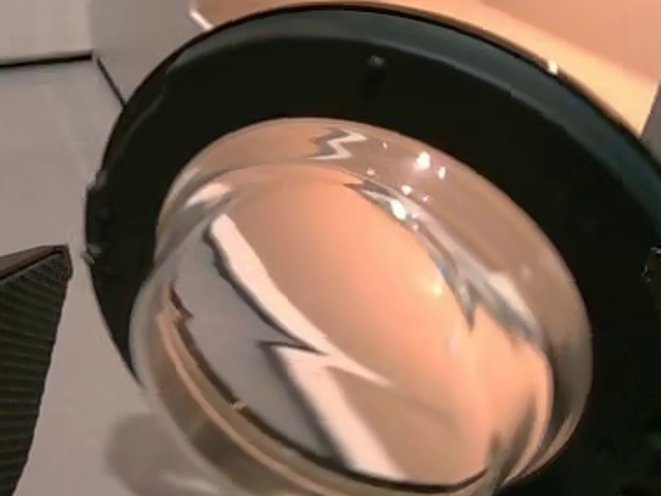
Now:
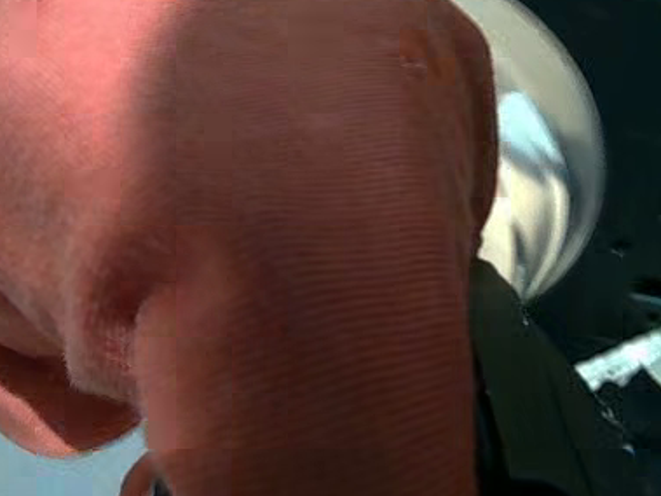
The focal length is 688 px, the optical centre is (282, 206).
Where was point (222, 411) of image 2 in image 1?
out of view
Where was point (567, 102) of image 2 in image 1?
[559, 306]
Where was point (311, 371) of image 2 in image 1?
out of view
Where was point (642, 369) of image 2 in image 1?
out of view
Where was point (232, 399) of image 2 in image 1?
out of view
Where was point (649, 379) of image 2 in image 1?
out of view
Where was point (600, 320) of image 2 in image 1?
out of view
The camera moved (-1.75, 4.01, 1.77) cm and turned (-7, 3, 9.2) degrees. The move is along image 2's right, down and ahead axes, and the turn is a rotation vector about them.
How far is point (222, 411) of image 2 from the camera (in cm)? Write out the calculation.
Same point in image 1: out of view, so can't triangulate
Depth ≈ 6.9 cm
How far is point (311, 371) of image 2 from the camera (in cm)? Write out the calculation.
Same point in image 1: out of view, so can't triangulate
Depth ≈ 7.0 cm
